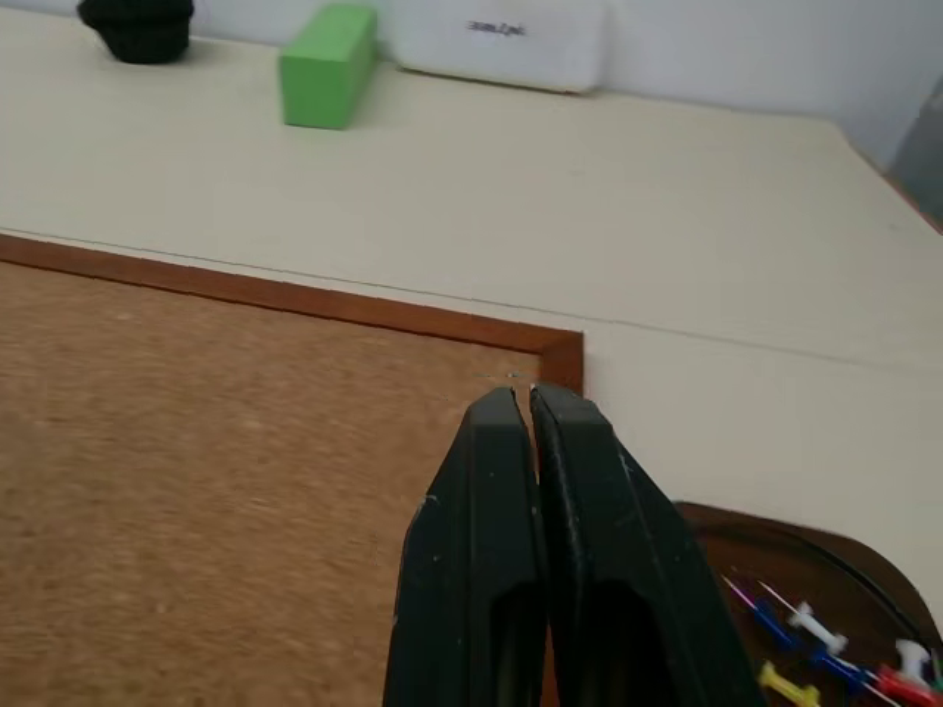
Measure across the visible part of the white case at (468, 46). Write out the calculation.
Physical size ≈ 19.6 cm
Edges: (391, 46), (603, 46)
Size in the image = 603 - 391 = 212 px
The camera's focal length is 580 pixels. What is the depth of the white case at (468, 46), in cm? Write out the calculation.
Depth = focal length × physical size / size in the image = 580 × 19.6 / 212 = 53.6 cm
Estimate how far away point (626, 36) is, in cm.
54.2
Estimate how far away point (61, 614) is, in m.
0.144
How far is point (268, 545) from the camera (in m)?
0.163
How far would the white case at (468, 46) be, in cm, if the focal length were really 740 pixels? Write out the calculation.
Depth = focal length × physical size / size in the image = 740 × 19.6 / 212 = 68.4 cm
